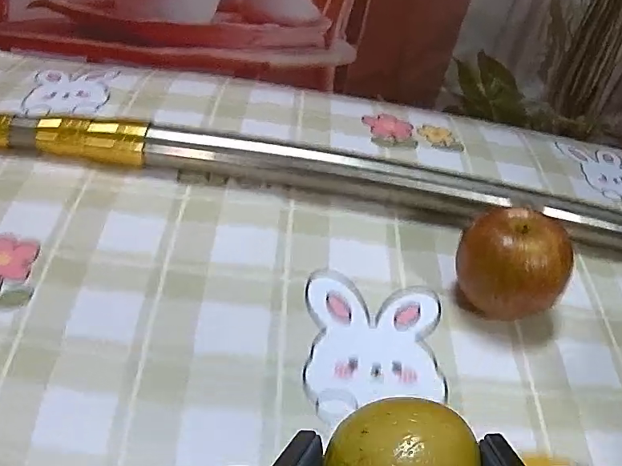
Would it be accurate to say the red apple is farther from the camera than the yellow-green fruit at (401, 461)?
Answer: yes
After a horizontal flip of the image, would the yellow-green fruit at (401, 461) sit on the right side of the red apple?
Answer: yes
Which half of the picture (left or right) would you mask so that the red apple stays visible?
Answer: left
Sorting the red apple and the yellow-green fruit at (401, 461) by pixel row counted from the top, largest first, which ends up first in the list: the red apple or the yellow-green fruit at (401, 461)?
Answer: the yellow-green fruit
